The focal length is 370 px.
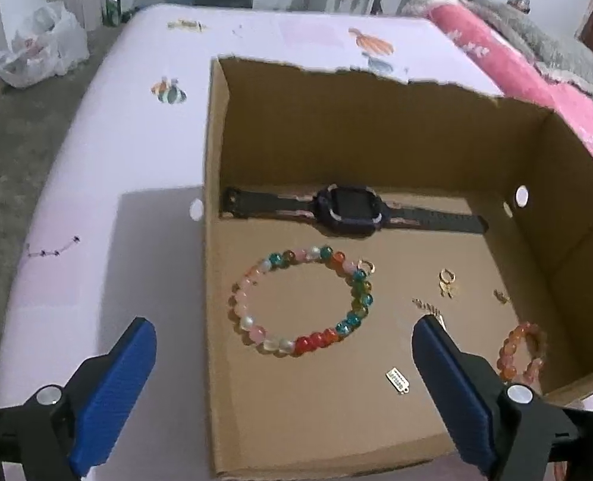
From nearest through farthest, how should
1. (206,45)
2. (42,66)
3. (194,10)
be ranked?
(206,45), (194,10), (42,66)

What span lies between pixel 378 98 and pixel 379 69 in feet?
0.875

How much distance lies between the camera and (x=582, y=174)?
0.752 ft

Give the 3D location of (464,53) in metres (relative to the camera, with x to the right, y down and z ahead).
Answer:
(0.299, -0.324, 0.532)

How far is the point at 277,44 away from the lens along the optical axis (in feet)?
1.493

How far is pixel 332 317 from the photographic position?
228 mm

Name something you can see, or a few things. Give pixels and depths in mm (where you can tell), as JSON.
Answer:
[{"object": "multicoloured bead bracelet", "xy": [304, 301]}, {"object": "dark watch", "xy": [345, 209], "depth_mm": 266}, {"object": "small tag", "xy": [397, 378], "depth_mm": 210}, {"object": "small orange bead bracelet", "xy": [524, 351]}]

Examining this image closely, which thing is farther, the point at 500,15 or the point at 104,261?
the point at 500,15

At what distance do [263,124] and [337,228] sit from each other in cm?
9.1

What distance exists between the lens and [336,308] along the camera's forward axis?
0.232m

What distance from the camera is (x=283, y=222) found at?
0.868ft

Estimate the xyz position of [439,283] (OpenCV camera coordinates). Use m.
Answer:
(0.106, 0.032, 0.256)

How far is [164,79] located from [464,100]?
1.009 feet

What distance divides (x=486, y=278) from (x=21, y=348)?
1.119 ft

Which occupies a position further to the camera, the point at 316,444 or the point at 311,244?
the point at 311,244

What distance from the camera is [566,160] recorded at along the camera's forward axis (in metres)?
0.244

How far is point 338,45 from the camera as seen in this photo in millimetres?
482

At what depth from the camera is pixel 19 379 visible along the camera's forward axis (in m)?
0.165
